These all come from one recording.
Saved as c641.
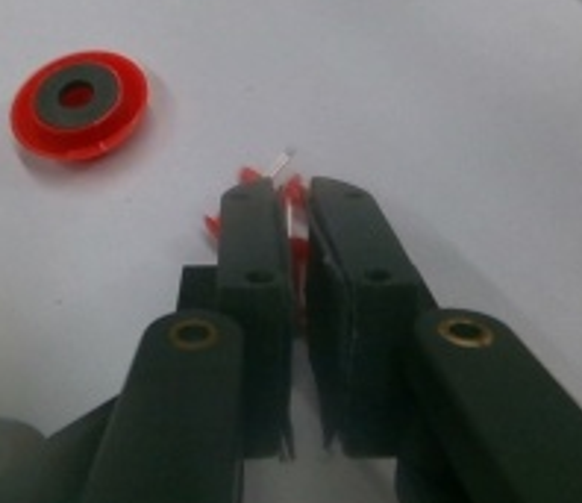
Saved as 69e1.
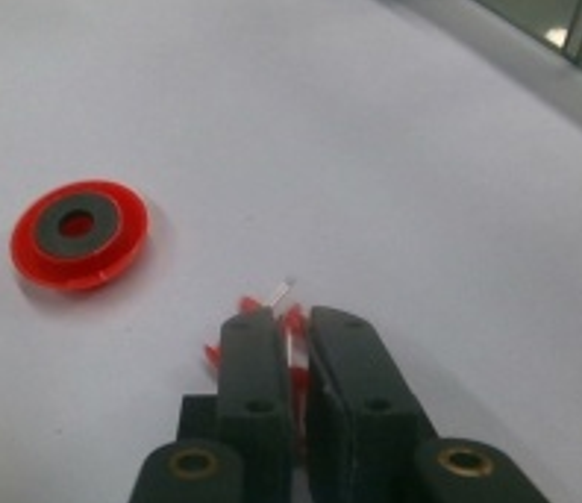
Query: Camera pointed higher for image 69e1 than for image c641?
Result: Yes
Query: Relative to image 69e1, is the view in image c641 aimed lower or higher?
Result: Lower
